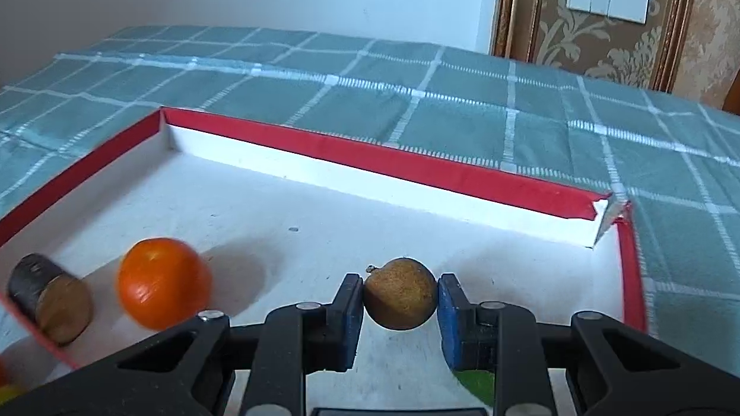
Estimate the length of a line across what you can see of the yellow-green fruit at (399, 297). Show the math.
Physical size ≈ 2.2 cm
Opposite edges: (399, 258), (399, 329)
Apparent size = 329 - 258 = 71 px
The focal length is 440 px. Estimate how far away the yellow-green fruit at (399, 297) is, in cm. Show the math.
Distance from the camera = focal length * physical size / apparent size = 440 * 2.2 / 71 = 13.6 cm
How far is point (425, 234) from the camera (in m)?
0.249
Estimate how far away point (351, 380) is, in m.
0.171
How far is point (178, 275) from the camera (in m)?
0.168
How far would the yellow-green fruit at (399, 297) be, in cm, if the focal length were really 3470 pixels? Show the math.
Distance from the camera = focal length * physical size / apparent size = 3470 * 2.2 / 71 = 107.5 cm
